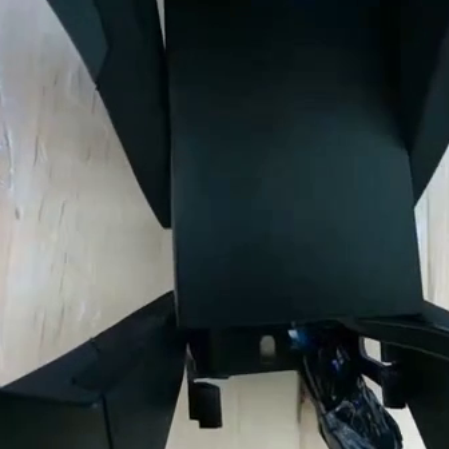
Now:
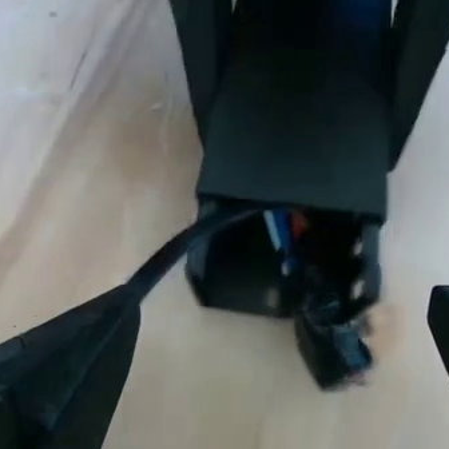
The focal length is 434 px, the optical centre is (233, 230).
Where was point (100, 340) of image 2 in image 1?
on the gripper
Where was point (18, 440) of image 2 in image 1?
on the gripper
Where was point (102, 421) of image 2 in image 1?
on the gripper
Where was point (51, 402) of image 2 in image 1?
on the gripper
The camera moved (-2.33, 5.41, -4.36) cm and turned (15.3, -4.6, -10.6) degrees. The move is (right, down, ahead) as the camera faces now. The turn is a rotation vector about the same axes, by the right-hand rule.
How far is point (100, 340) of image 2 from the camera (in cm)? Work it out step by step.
Same point in image 1: it moves with the camera, so can't triangulate
Depth ~ 8.3 cm
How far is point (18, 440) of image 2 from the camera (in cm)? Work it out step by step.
Same point in image 1: it moves with the camera, so can't triangulate
Depth ~ 5.8 cm
